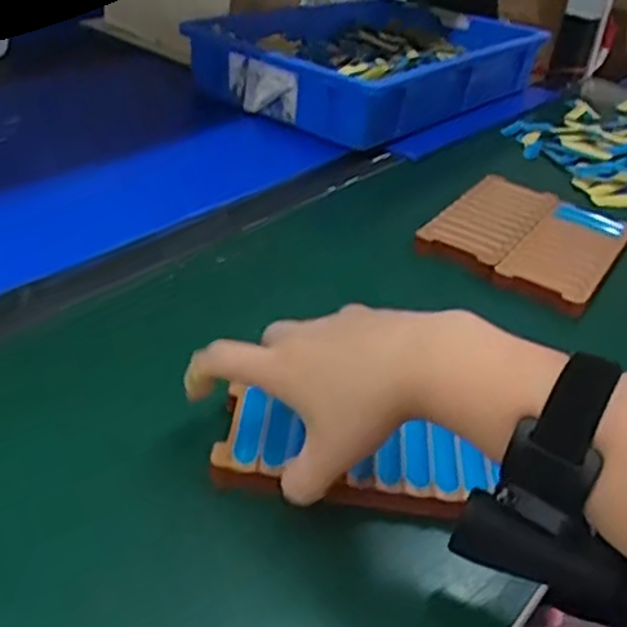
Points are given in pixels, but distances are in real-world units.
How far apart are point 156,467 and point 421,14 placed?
84.6 cm

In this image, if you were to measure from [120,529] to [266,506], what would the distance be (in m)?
0.079

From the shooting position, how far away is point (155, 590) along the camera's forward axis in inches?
15.80

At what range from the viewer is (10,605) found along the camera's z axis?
37.9cm

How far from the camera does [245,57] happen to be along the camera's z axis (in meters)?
0.809

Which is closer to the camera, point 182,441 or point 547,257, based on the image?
point 182,441

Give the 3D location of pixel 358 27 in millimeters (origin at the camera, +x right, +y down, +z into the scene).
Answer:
(62, -398, 1044)

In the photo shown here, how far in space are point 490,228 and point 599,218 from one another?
117 mm

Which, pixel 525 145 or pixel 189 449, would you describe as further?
pixel 525 145

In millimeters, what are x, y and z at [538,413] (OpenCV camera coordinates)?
(91, 40, 307)

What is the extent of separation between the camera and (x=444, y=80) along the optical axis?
0.823 meters

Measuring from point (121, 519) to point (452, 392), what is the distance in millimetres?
201

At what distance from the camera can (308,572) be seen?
414 millimetres

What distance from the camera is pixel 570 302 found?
0.570 meters

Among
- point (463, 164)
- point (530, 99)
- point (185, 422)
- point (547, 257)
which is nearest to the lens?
point (185, 422)

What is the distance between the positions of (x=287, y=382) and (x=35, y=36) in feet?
2.534

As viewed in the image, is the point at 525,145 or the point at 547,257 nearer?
the point at 547,257

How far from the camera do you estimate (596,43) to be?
41.55 inches

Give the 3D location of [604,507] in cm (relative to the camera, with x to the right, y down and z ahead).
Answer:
(11.8, 7.9, 31.0)

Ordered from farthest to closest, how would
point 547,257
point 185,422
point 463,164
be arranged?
point 463,164, point 547,257, point 185,422

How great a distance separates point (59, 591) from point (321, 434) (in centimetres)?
16.2

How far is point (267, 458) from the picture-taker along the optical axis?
0.404m

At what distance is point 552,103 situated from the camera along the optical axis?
0.971 m
